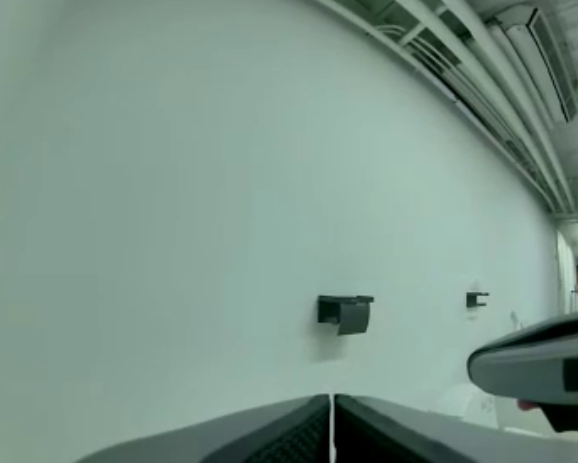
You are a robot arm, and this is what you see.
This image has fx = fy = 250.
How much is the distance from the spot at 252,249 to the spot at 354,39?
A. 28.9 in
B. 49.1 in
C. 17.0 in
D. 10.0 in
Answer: B
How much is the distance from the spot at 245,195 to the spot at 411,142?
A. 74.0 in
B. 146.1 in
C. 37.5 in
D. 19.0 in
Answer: C
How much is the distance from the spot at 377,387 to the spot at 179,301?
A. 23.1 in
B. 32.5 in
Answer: B
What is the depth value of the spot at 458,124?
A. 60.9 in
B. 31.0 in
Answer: A
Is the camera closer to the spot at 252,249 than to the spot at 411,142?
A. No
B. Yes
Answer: B
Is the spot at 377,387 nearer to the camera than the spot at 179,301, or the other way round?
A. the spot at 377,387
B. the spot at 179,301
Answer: B
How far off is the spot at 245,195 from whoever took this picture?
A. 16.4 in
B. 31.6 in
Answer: B
